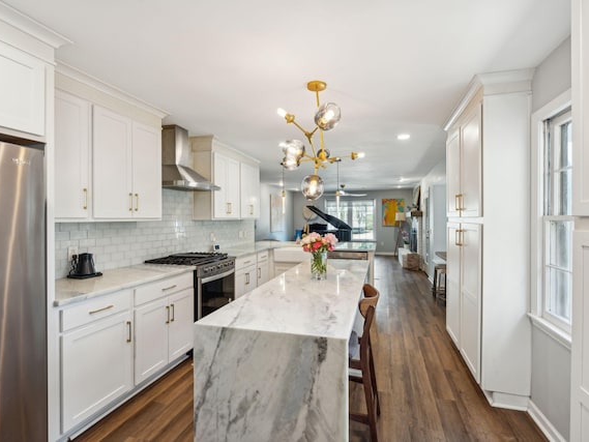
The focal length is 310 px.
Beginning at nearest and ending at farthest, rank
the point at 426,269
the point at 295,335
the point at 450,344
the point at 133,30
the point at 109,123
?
the point at 295,335, the point at 133,30, the point at 109,123, the point at 450,344, the point at 426,269

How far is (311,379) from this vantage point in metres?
1.35

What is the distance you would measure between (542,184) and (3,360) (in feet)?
10.7

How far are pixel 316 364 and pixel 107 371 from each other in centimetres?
163

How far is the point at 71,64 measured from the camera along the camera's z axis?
2.11 m

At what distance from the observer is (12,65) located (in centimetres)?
164

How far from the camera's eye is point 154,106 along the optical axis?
2.85 m

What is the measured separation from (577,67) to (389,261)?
914 cm

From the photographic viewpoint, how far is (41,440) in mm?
1730

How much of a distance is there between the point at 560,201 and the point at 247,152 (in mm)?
3875

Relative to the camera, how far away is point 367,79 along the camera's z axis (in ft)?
7.47

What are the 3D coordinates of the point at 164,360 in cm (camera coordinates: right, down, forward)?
(-111, 120, 266)

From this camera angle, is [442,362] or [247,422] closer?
[247,422]

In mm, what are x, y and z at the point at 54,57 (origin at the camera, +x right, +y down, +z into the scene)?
(-1506, -1028, 1969)

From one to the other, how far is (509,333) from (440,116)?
6.88ft

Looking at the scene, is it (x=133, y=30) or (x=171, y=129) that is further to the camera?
(x=171, y=129)

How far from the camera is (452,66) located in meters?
2.08

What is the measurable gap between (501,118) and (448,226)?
138cm

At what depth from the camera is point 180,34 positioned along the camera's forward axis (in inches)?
69.1

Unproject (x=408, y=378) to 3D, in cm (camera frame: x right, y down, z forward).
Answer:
(100, 137, 265)

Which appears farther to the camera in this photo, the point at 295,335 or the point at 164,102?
the point at 164,102

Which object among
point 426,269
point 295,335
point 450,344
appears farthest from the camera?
point 426,269

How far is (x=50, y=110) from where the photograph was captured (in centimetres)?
181
